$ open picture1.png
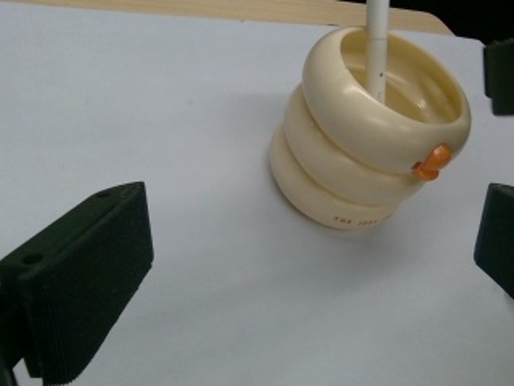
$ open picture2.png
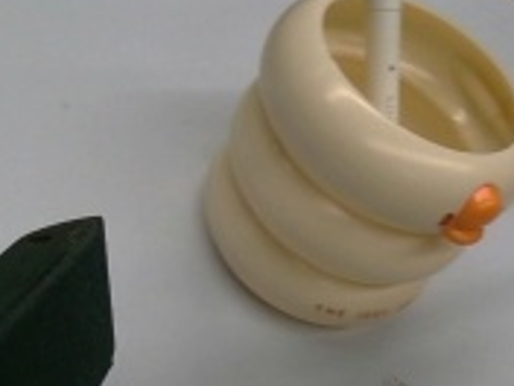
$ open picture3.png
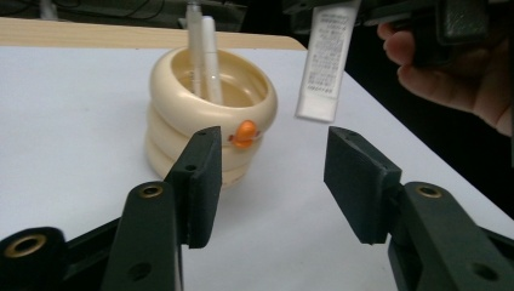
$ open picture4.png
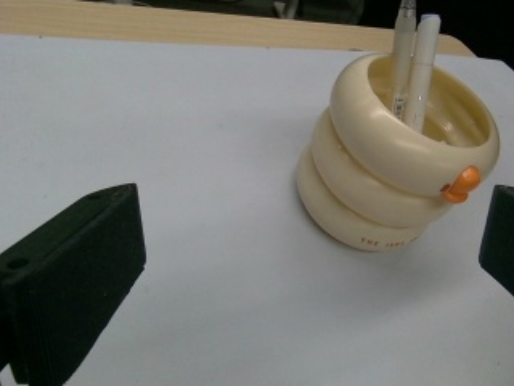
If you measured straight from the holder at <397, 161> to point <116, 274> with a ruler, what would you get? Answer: 138 mm
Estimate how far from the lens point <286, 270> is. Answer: 215 mm
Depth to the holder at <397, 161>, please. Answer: 168 mm
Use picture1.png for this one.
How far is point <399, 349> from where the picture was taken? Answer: 201 mm
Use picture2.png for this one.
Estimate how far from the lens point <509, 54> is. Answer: 466 mm
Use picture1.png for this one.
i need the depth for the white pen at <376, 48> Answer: 197 mm
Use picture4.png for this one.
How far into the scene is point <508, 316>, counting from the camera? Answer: 229 mm
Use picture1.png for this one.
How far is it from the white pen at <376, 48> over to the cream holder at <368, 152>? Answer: 70 mm
